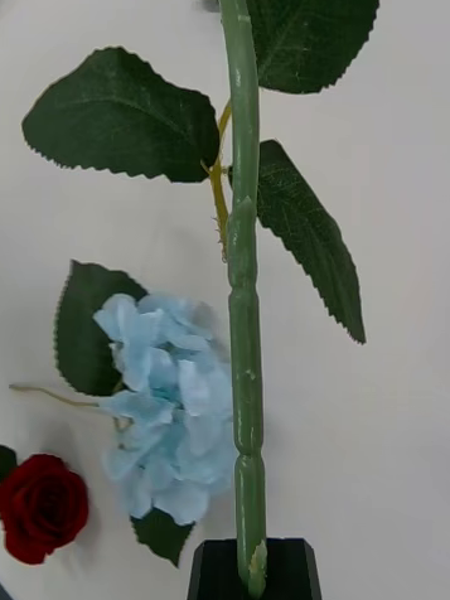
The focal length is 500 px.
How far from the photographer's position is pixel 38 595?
507 millimetres

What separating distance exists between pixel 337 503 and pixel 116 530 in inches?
8.66

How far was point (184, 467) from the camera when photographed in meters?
0.33

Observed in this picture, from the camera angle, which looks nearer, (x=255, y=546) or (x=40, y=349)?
(x=255, y=546)

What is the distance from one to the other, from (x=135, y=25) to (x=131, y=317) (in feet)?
0.96

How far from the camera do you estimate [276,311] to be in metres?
0.36

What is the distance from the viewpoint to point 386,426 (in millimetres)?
314

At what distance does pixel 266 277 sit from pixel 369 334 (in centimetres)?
8.8

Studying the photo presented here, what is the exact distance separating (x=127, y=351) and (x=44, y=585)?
13.29 inches

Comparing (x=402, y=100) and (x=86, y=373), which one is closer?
(x=402, y=100)

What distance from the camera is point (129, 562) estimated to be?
0.44m

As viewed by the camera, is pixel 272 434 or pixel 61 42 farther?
pixel 61 42

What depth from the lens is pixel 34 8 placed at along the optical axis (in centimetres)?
54.5

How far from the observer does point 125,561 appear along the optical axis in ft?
1.44

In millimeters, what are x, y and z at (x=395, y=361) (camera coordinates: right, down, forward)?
(109, 39, 312)

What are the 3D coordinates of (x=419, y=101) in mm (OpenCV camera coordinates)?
(123, -126, 309)

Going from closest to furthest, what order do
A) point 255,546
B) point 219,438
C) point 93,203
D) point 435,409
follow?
point 255,546
point 435,409
point 219,438
point 93,203

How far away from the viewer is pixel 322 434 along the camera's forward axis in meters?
0.34

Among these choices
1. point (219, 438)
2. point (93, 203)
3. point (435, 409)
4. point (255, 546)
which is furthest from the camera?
point (93, 203)

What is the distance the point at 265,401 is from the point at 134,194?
0.718 ft

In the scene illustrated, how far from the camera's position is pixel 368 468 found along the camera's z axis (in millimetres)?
319

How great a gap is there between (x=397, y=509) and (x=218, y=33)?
0.38 m

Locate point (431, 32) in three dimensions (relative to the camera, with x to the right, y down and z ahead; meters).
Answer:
(0.130, -0.168, 0.306)
